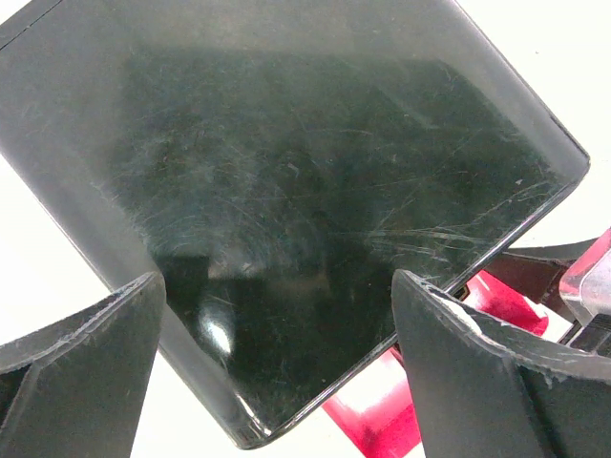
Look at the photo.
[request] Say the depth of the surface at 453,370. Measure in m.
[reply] 0.097
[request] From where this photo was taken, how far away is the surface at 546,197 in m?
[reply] 0.159
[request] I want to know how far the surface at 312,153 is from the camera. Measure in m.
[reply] 0.154
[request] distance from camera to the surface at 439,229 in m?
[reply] 0.156
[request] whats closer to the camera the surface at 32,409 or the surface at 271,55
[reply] surface at 32,409
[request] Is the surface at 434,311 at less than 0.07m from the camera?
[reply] no
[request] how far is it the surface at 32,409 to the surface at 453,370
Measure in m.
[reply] 0.086
